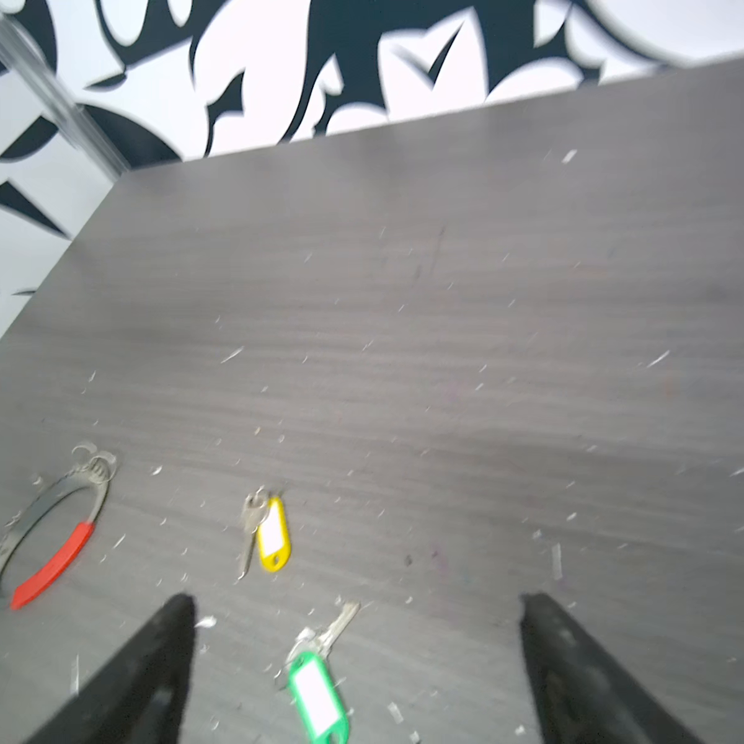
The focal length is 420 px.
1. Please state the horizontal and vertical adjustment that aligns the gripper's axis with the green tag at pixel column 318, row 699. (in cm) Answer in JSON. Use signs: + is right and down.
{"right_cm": -2.2, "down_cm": 16.9}
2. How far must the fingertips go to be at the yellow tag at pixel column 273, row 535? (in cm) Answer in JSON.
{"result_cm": 21.4}
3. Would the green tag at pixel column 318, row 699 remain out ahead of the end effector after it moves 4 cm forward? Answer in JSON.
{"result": true}
